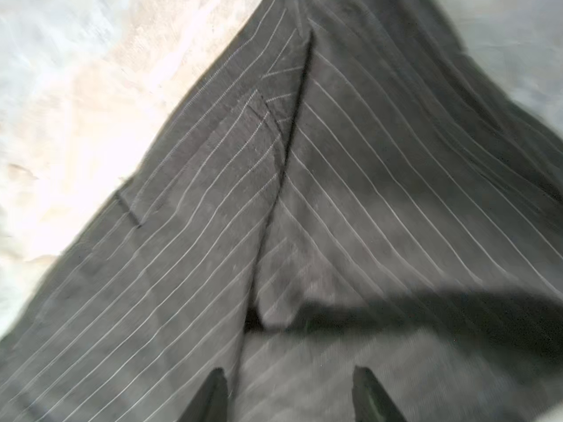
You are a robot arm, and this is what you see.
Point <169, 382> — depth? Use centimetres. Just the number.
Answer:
20.9
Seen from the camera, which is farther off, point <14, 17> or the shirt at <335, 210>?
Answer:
point <14, 17>
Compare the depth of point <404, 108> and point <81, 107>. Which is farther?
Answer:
point <81, 107>
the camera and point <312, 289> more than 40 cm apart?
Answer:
No
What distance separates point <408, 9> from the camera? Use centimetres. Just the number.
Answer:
16.8
